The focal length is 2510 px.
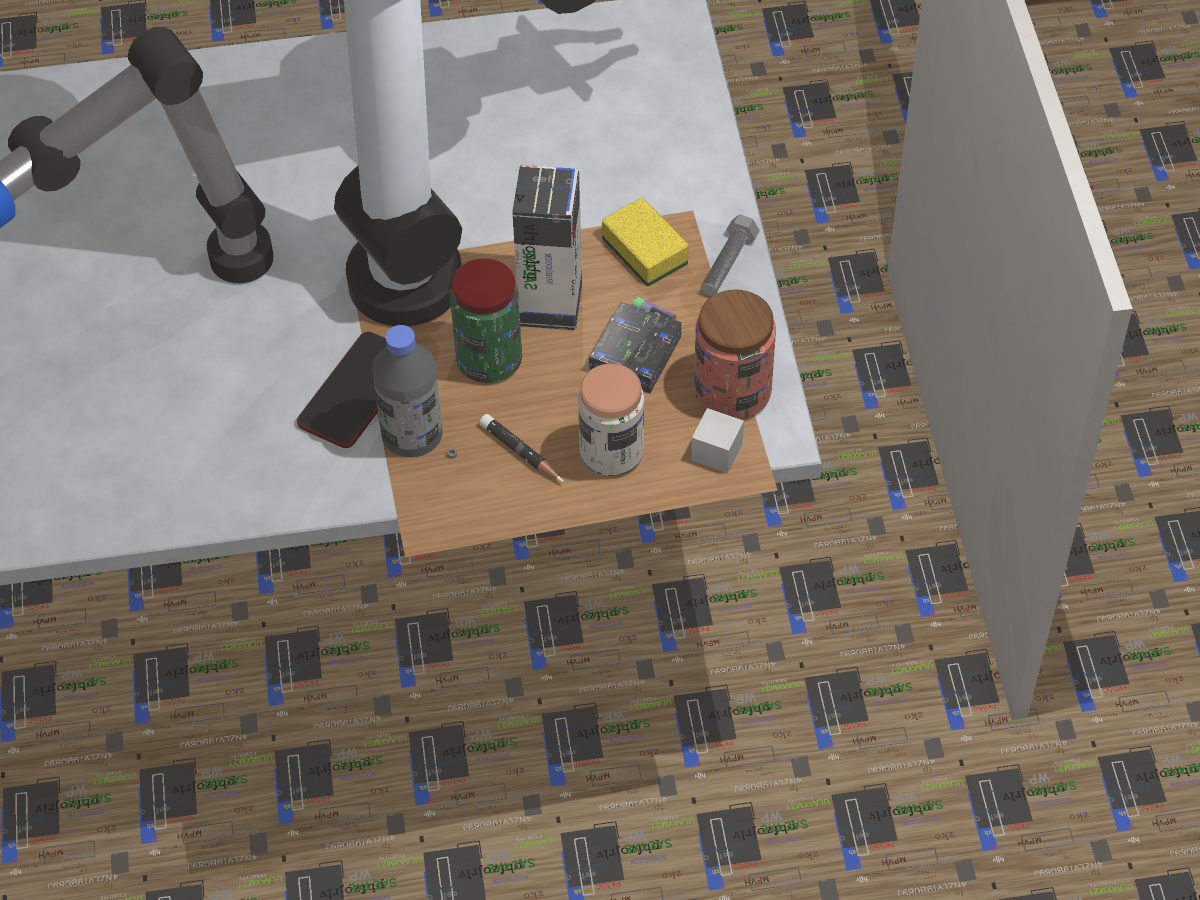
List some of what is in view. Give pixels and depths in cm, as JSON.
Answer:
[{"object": "bottle", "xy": [407, 395], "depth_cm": 263.6}, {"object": "box", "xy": [637, 343], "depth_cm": 277.9}]

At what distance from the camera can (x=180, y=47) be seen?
101.76 inches

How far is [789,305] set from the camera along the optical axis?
3647 millimetres

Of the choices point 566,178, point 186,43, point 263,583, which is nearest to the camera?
point 566,178

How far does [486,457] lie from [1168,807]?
104.9 centimetres

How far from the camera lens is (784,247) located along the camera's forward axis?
3710mm

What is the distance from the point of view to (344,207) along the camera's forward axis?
108.79 inches

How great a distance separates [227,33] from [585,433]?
157.4 cm

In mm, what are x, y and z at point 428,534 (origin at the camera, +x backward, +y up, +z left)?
(-2669, -90, 182)

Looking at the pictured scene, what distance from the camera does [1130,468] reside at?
136.73 inches

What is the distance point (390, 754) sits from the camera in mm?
3228

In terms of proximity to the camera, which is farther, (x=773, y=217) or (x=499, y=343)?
(x=773, y=217)

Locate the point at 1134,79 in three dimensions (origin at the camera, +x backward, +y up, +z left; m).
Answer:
(-3.898, 0.575, -0.829)

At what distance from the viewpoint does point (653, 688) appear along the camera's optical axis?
10.759ft

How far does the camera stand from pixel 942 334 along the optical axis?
336.0 centimetres

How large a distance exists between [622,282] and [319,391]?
37.1 centimetres

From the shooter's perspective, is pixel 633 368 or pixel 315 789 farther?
pixel 315 789

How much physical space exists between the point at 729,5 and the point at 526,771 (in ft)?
4.602
